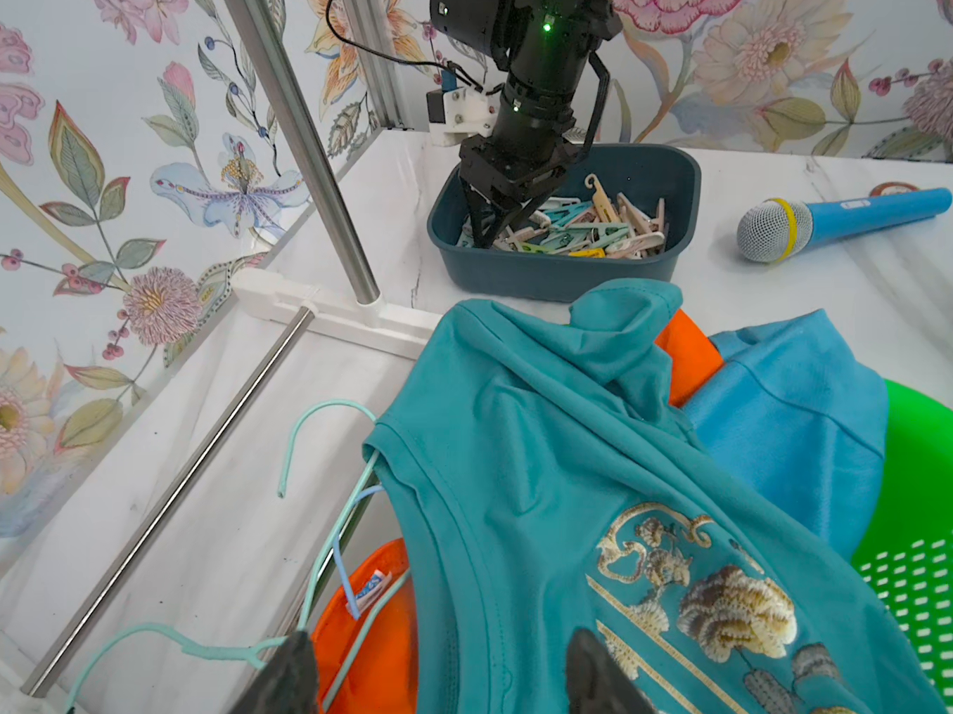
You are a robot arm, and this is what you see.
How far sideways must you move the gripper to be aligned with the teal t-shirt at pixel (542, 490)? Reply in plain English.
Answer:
The TCP must translate sideways to align with the teal t-shirt at pixel (542, 490), by 50 mm to the right.
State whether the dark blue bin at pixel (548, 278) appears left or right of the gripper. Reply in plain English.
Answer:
With respect to the fingers, the dark blue bin at pixel (548, 278) is located on the right.
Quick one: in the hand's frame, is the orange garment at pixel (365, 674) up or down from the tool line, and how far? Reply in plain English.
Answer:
To bring the jaws onto the orange garment at pixel (365, 674) vertically in the wrist view, the gripper should travel 121 mm down.
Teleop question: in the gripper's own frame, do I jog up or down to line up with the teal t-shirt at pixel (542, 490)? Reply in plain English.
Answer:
For pointing at the teal t-shirt at pixel (542, 490), the required vertical shift in the end effector's frame is down.
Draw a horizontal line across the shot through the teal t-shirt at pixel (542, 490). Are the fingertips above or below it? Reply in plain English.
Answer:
The fingertips appear below the teal t-shirt at pixel (542, 490) in the shot.
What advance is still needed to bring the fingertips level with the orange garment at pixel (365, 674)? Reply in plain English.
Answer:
Along the gripper's pointing direction, the orange garment at pixel (365, 674) lies ahead of the fingertips by 78 mm.
